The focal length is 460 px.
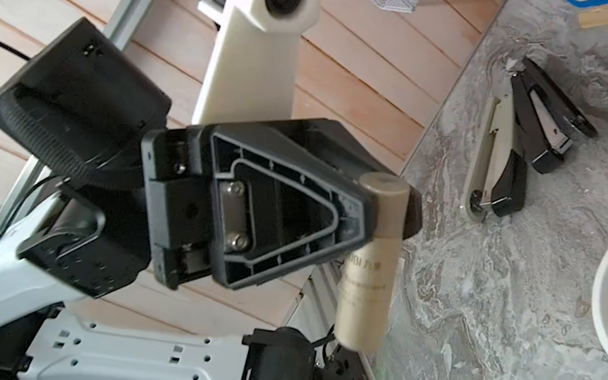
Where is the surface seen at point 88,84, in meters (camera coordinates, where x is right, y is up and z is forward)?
(-0.100, 0.048, 0.248)

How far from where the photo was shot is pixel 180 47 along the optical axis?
27.89 inches

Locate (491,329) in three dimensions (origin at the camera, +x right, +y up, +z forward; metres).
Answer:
(0.179, -0.124, 0.413)

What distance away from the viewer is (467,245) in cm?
49.6

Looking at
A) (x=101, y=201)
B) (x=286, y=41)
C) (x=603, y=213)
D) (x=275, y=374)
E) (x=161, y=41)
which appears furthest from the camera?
(x=161, y=41)

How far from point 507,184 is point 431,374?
7.87 inches

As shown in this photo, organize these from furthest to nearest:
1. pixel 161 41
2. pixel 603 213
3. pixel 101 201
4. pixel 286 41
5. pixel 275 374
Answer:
pixel 161 41 > pixel 275 374 > pixel 603 213 > pixel 101 201 > pixel 286 41

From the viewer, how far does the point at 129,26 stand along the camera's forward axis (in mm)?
652

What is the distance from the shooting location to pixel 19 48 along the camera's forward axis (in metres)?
0.670

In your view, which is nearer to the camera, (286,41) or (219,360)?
(286,41)

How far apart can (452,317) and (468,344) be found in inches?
1.64

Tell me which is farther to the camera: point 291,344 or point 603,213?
point 291,344

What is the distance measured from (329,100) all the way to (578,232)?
1.524ft

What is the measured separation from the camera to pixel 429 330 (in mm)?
497

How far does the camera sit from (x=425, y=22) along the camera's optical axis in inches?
28.56

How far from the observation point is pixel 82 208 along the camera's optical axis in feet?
0.961

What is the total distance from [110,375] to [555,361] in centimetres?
38.0

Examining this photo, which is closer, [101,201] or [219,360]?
[101,201]

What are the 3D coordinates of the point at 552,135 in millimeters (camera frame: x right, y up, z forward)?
(247, 50, 411)

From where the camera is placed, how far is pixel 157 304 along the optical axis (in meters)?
0.848

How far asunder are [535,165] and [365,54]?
0.385 m

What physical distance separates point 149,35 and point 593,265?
0.632m

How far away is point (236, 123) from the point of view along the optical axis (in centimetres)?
19.4
